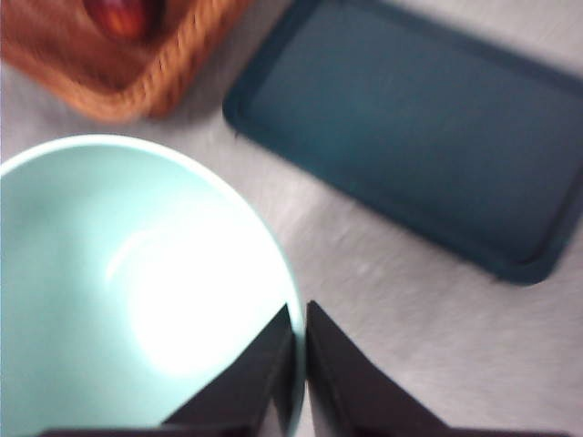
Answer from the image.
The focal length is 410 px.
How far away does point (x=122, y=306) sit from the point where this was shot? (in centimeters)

16.2 cm

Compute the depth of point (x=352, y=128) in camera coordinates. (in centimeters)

31.2 cm

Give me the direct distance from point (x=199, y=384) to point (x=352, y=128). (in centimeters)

21.9 cm

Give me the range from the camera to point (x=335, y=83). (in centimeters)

32.5 cm

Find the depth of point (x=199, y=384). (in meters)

0.154 m

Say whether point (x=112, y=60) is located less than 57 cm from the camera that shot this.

yes

